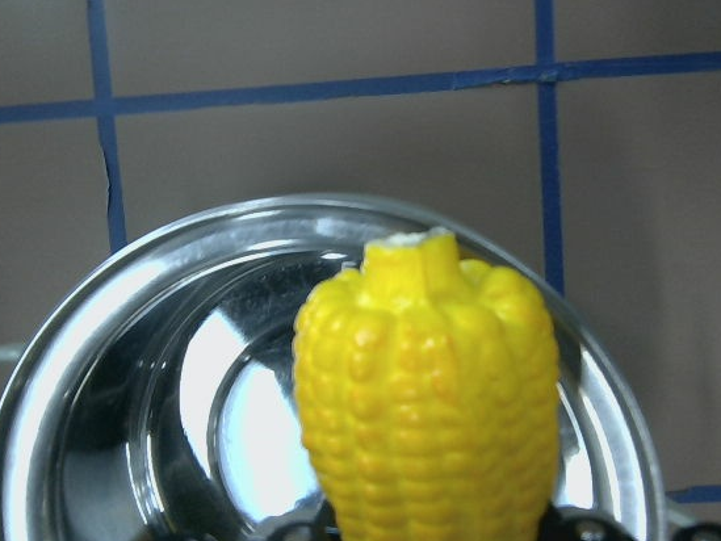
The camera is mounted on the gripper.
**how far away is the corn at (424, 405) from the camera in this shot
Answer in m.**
About 0.100 m.

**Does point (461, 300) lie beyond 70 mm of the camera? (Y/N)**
Y

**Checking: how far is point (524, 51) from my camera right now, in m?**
Maybe 0.323 m.

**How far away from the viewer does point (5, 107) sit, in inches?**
Close to 13.6 in.

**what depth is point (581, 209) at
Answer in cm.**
The depth is 32.8 cm.

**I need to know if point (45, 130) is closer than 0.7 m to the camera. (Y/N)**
Y

